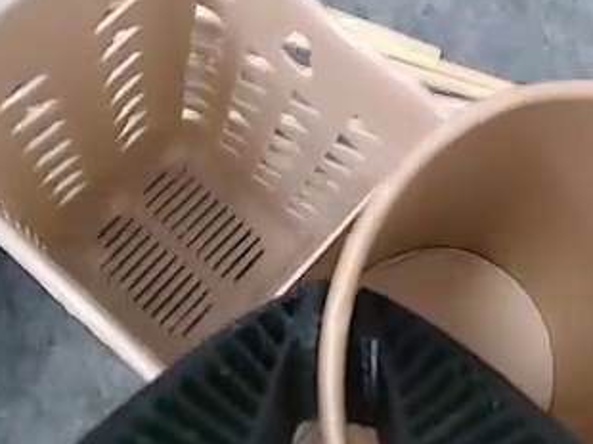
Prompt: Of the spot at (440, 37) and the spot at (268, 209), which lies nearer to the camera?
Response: The spot at (268, 209).

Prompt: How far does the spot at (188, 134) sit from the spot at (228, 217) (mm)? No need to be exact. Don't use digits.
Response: Thirty-five millimetres.

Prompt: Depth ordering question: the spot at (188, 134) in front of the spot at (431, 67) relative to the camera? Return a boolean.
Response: True

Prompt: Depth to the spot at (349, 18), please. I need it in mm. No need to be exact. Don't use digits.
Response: Three hundred fifty-six millimetres.

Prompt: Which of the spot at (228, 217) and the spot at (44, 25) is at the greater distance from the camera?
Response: The spot at (228, 217).

